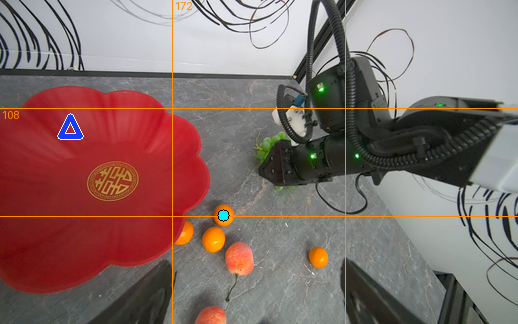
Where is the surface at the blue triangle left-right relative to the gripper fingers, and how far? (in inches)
10 to the left

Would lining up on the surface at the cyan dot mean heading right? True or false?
False.

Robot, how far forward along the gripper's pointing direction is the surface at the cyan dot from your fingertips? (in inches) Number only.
6

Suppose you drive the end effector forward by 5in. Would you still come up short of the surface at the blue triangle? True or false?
True.

